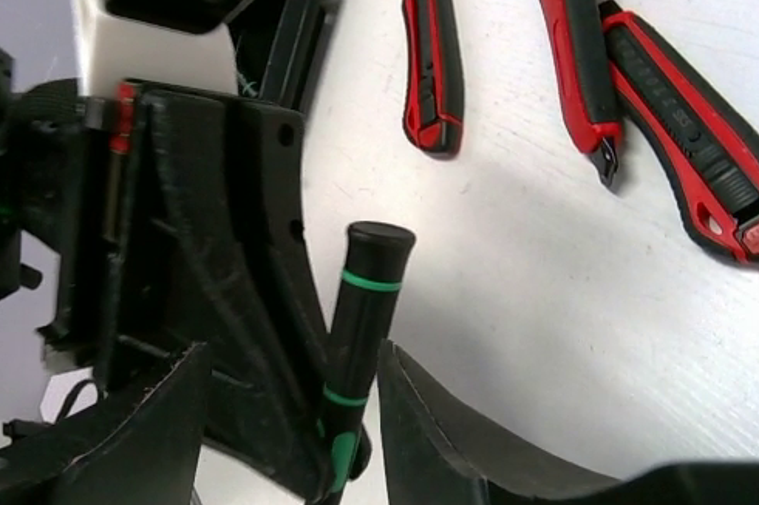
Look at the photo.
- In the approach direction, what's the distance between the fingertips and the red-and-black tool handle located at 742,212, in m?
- 0.095 m
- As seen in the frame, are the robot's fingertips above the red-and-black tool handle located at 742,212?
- No
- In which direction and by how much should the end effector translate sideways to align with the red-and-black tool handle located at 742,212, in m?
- Right: 0.174 m
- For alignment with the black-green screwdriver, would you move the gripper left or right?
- Right
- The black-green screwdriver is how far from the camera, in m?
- 0.151 m
